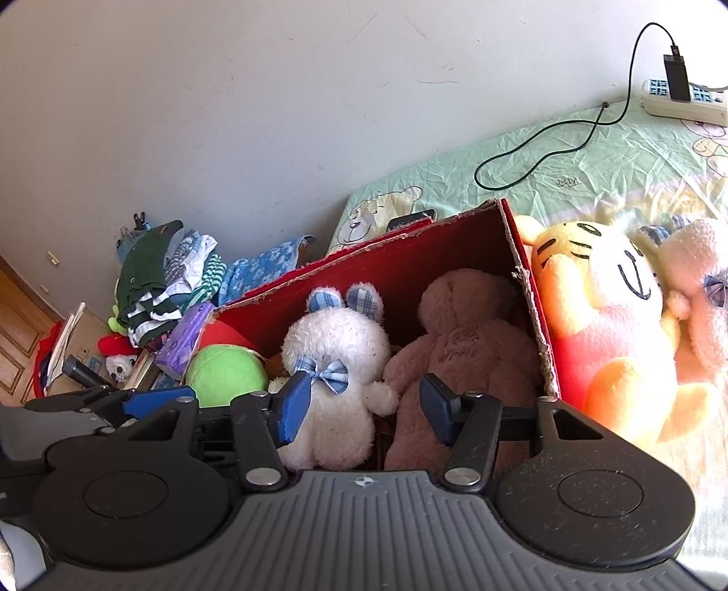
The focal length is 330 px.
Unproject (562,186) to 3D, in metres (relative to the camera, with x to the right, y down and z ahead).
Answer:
(0.243, -0.134, 0.352)

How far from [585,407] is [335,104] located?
1.883 feet

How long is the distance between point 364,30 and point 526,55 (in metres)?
0.26

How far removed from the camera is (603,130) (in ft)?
1.20

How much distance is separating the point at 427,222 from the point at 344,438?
151 millimetres

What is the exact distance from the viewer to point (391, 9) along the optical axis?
379 millimetres

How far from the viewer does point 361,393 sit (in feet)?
0.69

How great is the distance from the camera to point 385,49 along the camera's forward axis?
435 millimetres

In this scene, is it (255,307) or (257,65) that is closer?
(255,307)

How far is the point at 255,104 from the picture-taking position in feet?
1.77

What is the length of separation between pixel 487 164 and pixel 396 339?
32.5cm

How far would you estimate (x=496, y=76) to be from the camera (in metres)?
0.43

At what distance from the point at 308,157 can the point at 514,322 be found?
54.6cm

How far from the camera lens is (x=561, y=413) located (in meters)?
0.08

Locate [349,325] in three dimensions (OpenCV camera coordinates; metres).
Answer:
(-0.011, 0.020, 0.224)

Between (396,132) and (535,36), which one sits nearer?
(535,36)

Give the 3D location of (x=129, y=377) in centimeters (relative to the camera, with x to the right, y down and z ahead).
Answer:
(-61.2, 21.5, 70.3)

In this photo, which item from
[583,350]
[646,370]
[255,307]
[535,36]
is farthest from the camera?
[535,36]

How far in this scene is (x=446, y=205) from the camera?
1.479 ft

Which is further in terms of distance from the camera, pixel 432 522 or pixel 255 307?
pixel 255 307

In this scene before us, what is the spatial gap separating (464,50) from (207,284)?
0.67 meters

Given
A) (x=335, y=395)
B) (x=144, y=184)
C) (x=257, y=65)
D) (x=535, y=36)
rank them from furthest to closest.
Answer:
(x=144, y=184) > (x=257, y=65) > (x=535, y=36) > (x=335, y=395)

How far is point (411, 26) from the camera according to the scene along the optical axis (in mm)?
396
